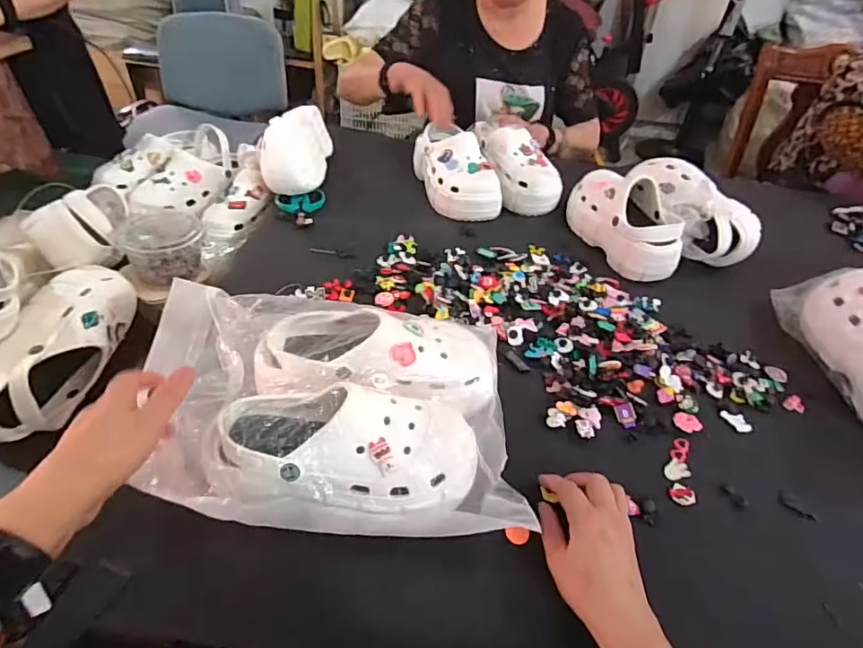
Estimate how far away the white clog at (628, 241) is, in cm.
84.0
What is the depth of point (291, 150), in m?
0.873
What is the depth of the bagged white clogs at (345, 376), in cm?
48.3
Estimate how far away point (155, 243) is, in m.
0.723
